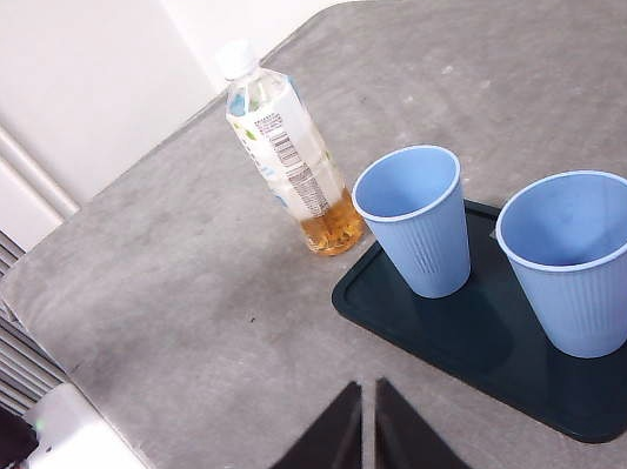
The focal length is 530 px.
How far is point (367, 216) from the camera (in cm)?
37.6
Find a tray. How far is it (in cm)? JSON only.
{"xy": [604, 396], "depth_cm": 34.0}
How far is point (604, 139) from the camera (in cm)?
49.9
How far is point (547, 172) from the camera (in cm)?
49.7
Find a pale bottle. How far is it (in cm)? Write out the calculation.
Position in the image: (292, 155)
Opposite edges: (227, 45), (344, 251)
Apparent span = √((344 - 227)² + (251 - 45)²) = 237 px
Real span ≈ 20.9 cm
Depth = focal length × real span / apparent span = 530 × 20.9 / 237 = 46.7 cm
